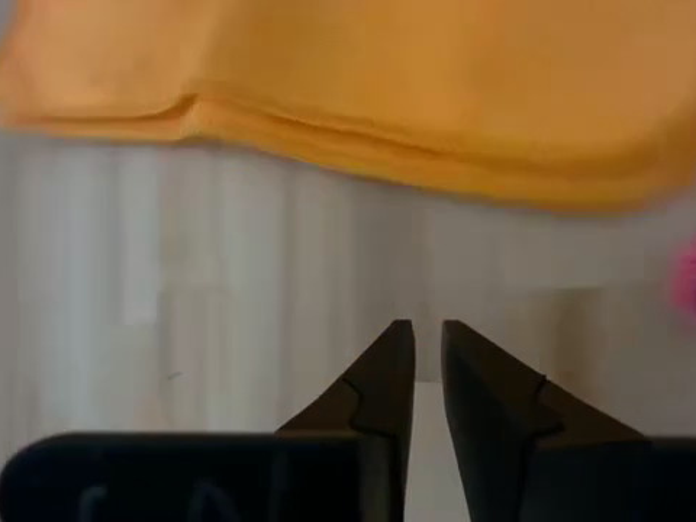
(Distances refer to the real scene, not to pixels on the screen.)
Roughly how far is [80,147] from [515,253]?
202 millimetres

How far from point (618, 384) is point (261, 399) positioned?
113 mm

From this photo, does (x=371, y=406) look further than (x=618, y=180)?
No

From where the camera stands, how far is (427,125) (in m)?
0.135

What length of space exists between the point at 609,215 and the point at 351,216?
0.246 ft

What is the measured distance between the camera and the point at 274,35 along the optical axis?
16.4cm

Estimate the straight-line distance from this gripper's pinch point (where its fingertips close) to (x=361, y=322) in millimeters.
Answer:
42

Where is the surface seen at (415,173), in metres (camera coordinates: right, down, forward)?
(0.020, -0.026, 0.138)

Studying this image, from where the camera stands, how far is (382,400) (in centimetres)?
6.7

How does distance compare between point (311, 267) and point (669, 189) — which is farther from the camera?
point (311, 267)

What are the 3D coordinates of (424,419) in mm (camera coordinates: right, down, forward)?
(22, 46, 135)

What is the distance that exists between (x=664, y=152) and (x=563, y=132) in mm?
24

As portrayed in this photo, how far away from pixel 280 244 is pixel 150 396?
0.087 metres

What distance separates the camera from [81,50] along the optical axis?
0.223 metres

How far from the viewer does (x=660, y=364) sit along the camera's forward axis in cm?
10.5

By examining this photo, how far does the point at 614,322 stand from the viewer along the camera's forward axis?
0.110m

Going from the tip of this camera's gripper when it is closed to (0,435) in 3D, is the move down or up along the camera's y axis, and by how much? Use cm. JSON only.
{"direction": "down", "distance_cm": 6.7}

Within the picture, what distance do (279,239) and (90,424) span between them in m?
0.127

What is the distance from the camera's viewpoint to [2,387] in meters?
0.249

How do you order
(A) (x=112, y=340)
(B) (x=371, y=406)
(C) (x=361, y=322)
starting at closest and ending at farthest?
(B) (x=371, y=406), (C) (x=361, y=322), (A) (x=112, y=340)

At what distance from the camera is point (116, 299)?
20.8 centimetres

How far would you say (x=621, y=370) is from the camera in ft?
0.357

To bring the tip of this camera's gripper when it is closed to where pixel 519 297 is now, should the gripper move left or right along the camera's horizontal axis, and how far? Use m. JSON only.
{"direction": "right", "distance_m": 0.026}

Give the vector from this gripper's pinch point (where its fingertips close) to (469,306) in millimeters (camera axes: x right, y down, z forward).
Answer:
(14, -7, 21)

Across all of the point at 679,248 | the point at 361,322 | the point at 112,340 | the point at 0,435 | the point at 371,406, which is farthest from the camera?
the point at 0,435

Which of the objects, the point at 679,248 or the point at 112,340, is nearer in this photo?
the point at 679,248

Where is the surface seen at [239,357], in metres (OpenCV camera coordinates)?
(-0.038, 0.034, 0.171)
